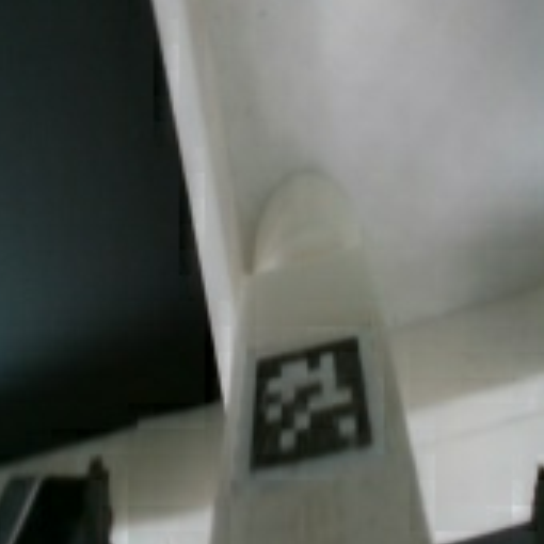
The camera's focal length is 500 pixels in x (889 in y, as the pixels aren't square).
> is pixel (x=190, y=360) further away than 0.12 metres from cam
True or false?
true
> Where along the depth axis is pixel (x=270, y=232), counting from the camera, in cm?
around 13.8 centimetres
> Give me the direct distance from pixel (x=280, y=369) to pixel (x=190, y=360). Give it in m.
around 0.069 metres
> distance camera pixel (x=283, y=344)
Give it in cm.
around 10.6 centimetres
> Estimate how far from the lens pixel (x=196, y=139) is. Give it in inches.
around 4.6 inches
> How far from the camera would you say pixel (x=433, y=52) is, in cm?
around 13.7 centimetres
